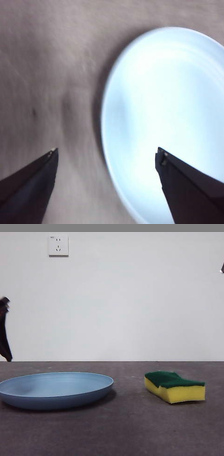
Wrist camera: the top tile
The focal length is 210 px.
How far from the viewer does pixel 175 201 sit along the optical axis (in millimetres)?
106

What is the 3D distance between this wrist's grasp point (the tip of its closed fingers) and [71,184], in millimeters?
64

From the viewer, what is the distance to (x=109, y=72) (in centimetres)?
20.8

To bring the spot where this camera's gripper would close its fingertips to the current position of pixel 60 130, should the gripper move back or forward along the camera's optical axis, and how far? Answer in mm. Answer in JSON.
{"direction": "forward", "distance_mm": 48}

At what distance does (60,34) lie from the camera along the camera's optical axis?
0.20m

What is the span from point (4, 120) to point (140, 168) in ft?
0.41

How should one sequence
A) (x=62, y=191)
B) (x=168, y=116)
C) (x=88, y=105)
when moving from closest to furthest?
(x=62, y=191) → (x=88, y=105) → (x=168, y=116)

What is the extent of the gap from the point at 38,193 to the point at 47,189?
0.037ft

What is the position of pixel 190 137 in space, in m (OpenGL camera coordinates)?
(0.083, -0.027, -0.227)

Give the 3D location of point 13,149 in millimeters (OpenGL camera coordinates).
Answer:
(-77, -30, -164)

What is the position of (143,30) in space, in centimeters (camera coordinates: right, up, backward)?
(3.5, 8.9, -23.3)

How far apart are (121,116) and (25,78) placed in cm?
9.0

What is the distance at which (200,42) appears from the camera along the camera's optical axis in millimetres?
229

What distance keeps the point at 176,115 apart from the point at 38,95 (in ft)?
0.46

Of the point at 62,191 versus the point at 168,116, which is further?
the point at 168,116

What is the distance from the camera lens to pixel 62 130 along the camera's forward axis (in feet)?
0.60

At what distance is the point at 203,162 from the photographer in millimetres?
227

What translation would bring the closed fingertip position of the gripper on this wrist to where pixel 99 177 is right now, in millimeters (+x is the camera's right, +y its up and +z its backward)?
(-8, -31, -54)

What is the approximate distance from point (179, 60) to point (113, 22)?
3.23 inches

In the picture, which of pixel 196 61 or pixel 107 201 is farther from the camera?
pixel 196 61

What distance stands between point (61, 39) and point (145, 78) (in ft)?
0.29

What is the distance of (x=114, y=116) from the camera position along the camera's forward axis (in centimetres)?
19.2

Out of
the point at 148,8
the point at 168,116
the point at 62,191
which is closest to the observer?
the point at 62,191

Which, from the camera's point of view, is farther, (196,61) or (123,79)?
(196,61)

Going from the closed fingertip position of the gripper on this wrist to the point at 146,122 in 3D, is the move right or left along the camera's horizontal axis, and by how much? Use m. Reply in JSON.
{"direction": "right", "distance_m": 0.037}

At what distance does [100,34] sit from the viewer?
21.2 cm

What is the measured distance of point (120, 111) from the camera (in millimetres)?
196
